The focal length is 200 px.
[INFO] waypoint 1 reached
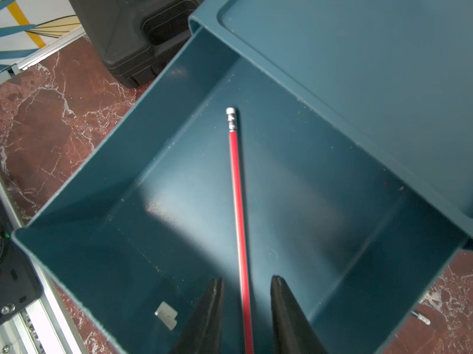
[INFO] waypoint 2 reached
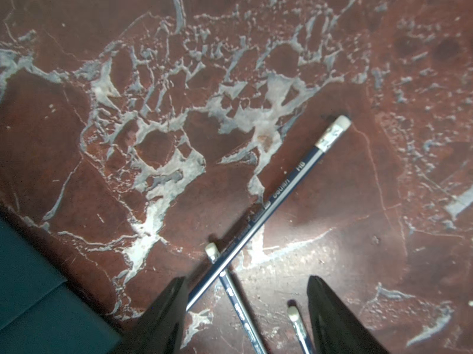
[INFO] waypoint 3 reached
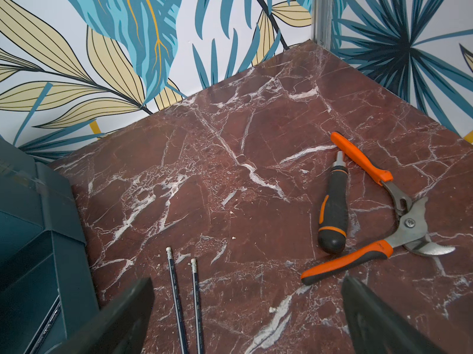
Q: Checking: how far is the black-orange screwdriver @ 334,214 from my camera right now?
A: 25.0 centimeters.
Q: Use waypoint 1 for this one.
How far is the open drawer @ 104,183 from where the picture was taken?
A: 14.0 centimeters.
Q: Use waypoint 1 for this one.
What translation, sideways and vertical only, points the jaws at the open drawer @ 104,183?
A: 10.0 centimeters to the left / 2.0 centimeters up.
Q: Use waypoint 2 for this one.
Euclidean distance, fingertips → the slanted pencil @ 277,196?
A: 4.7 centimeters.
